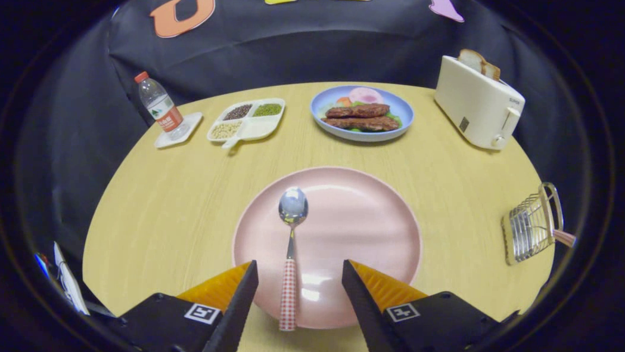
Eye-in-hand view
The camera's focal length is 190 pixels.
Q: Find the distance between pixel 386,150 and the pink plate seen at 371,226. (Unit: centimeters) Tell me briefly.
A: roughly 16.1 centimeters
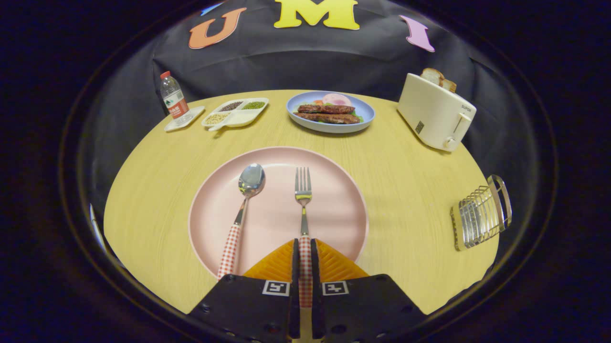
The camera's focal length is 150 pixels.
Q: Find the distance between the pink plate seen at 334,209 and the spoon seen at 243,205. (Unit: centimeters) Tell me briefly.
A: roughly 10.7 centimeters
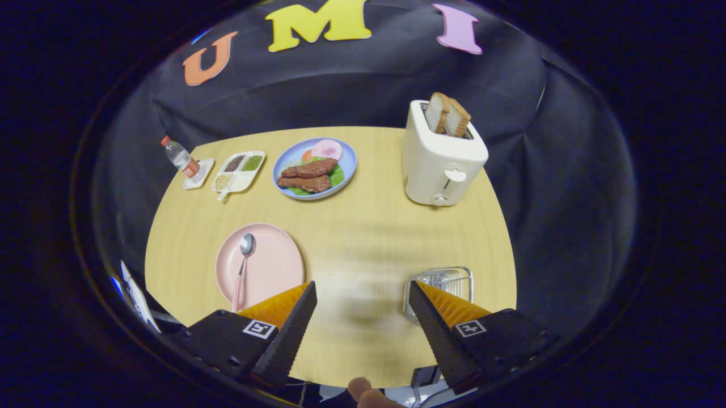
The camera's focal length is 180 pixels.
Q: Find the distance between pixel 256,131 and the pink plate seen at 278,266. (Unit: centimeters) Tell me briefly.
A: roughly 66.2 centimeters
